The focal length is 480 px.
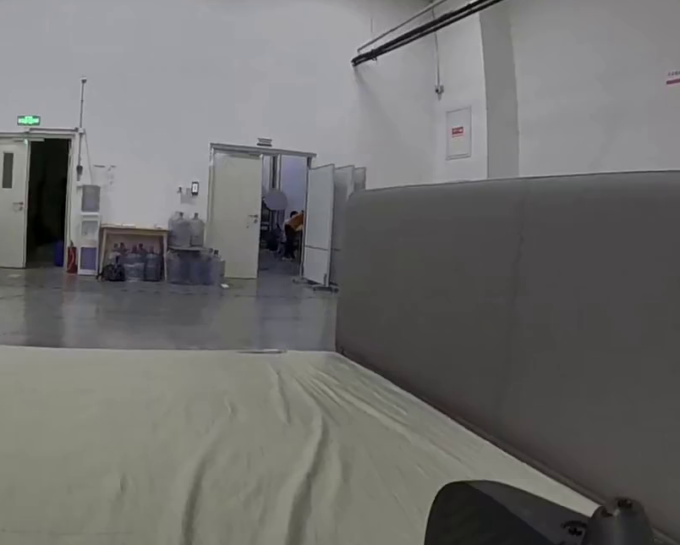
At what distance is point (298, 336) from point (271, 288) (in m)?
2.780

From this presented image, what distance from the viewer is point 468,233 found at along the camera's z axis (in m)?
1.029

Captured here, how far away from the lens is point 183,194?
6951 millimetres

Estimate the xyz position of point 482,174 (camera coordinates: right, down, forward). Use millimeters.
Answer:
(2453, -1556, 7956)

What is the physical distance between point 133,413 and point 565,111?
8.143 m

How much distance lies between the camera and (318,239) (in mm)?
7417

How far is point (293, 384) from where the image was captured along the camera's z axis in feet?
3.788

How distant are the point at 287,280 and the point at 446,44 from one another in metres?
5.307

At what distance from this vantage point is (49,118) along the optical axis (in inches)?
231.12

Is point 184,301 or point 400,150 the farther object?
point 400,150

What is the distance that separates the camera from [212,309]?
5.077 meters

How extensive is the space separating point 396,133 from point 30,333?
710.2cm

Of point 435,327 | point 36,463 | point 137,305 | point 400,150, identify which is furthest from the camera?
point 400,150

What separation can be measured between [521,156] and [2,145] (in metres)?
8.474

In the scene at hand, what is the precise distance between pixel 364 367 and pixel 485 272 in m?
0.529

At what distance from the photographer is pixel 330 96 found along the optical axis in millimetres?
7936

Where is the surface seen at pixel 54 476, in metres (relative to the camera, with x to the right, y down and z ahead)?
(-0.380, 0.299, 0.555)

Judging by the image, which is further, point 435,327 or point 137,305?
point 137,305

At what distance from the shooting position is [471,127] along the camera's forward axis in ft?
26.776

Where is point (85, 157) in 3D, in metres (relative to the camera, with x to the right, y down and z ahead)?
(-3.634, -1.723, 6.182)

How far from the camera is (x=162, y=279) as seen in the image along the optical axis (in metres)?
6.403

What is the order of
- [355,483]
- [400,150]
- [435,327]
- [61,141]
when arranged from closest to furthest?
[355,483] < [435,327] < [61,141] < [400,150]

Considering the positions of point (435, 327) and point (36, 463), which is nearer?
point (36, 463)
